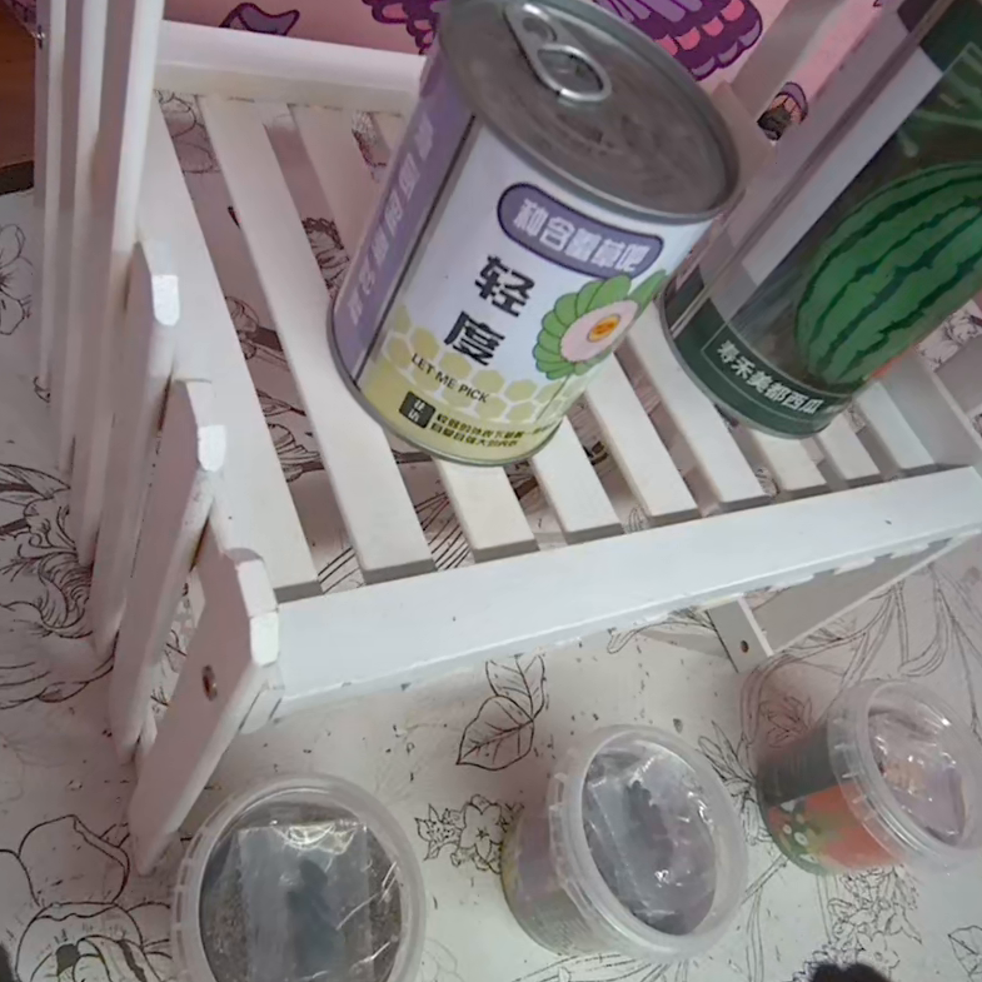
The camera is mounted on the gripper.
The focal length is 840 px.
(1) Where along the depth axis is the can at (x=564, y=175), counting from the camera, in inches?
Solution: about 6.5 inches
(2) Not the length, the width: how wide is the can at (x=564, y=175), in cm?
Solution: about 6.3 centimetres
